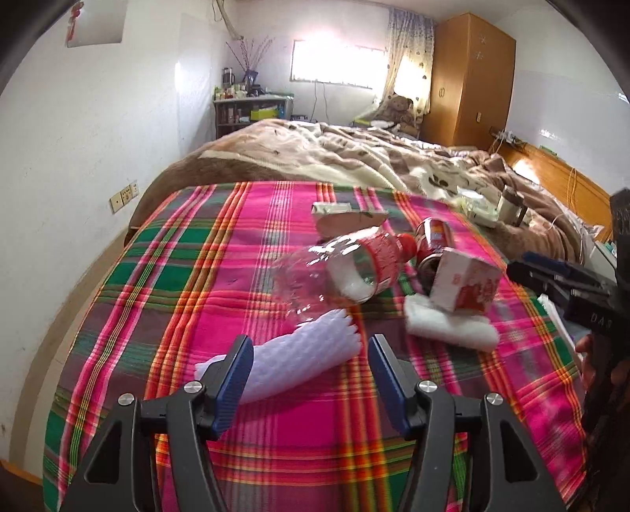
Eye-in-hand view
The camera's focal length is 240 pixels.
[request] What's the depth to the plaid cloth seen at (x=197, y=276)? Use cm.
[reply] 22.6 cm
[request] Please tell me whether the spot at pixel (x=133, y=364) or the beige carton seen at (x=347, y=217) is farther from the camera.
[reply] the beige carton seen at (x=347, y=217)
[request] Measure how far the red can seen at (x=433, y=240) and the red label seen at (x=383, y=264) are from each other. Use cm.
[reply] 9.0 cm
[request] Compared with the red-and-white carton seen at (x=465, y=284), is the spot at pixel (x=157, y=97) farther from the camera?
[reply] yes
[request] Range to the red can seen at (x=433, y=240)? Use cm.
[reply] 23.4 cm
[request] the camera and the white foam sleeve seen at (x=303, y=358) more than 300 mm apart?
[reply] no
